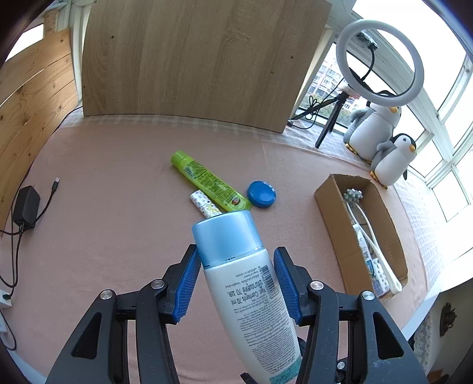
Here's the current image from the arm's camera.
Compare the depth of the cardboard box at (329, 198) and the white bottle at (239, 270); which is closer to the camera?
The white bottle is closest.
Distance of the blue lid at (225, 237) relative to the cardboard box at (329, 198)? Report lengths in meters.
Close to 0.276 meters.
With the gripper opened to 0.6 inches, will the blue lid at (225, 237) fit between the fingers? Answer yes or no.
No
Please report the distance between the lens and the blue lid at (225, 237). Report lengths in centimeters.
9.9 centimeters from the camera.
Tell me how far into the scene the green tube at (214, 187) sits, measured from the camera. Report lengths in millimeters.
Close to 284 millimeters.
